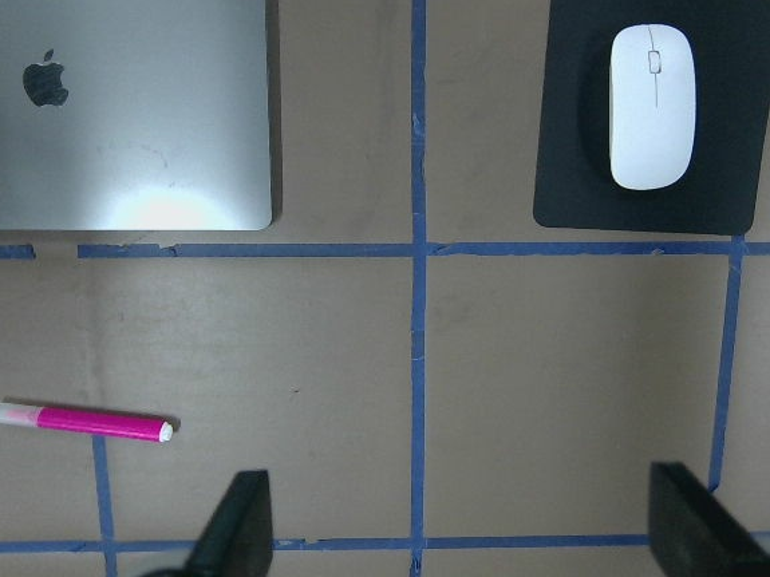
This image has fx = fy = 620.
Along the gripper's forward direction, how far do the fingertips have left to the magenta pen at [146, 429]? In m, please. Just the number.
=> 0.300
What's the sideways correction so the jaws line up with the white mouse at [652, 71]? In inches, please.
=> right: 5.9
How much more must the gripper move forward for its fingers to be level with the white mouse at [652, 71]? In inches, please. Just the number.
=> 10.7
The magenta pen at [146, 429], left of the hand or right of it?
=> left
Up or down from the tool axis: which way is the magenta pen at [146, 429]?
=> down
